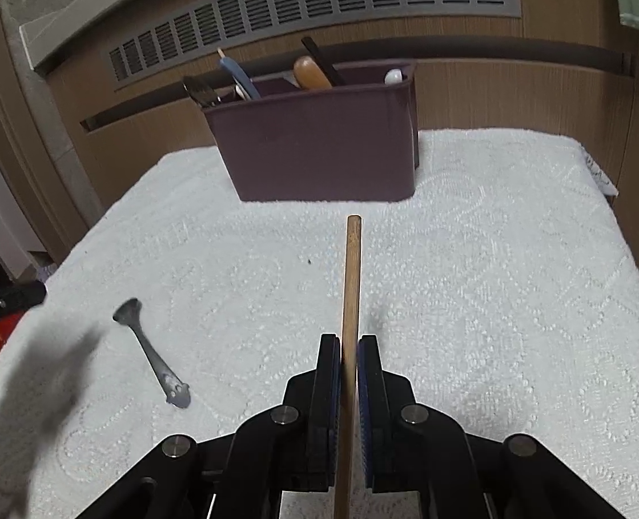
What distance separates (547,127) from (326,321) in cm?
34.9

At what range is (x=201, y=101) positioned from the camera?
29.0 cm

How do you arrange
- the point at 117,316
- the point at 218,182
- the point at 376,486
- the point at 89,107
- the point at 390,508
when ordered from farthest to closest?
the point at 89,107, the point at 218,182, the point at 117,316, the point at 390,508, the point at 376,486

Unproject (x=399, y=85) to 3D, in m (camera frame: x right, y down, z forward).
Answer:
(0.056, -0.125, 0.226)

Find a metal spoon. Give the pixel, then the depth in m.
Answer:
(152, 354), 0.229 m

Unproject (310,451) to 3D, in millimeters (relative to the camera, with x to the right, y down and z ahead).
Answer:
(-3, 45, 73)

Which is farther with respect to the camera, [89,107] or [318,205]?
[89,107]

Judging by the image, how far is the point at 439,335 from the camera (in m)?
0.19

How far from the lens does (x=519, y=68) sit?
30.0 centimetres

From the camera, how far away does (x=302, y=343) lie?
0.694ft

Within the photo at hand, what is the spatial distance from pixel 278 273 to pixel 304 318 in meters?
0.05

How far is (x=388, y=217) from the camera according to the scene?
0.28 meters

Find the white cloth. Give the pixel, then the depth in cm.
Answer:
[492,324], 18.7 cm

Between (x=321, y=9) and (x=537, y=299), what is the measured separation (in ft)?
1.19

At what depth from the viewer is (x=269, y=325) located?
22.7 centimetres

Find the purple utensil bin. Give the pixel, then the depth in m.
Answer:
[318, 142], 0.277 m

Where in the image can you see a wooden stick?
(352, 267)

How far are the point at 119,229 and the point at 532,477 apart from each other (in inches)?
17.62

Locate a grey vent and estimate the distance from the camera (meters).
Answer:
(314, 9), 0.327 meters

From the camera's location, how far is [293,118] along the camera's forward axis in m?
0.27

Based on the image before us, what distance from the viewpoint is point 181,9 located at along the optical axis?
35.5 centimetres

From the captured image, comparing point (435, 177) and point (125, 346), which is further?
point (435, 177)
